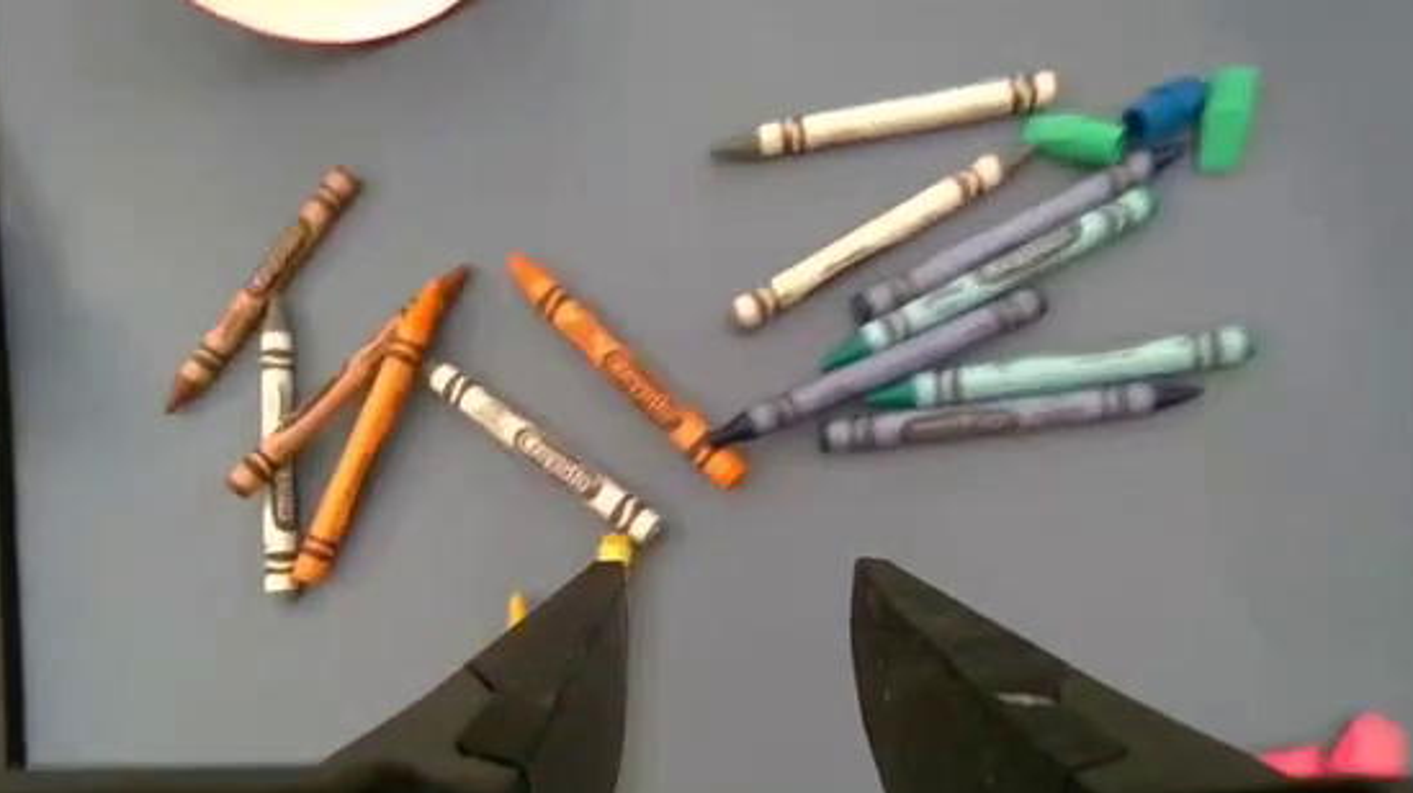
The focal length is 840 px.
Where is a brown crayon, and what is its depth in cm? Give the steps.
Location: (328, 202)
Endpoints: (172, 410), (349, 173)
Size in pixels = √((349 - 172)² + (410 - 173)²) = 296 px
Real size ≈ 9.1 cm
Distance = focal length · real size / size in pixels = 840 · 9.1 / 296 = 25.8 cm
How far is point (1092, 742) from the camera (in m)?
0.06
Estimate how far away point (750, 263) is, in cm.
22.9
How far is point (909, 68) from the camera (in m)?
0.23
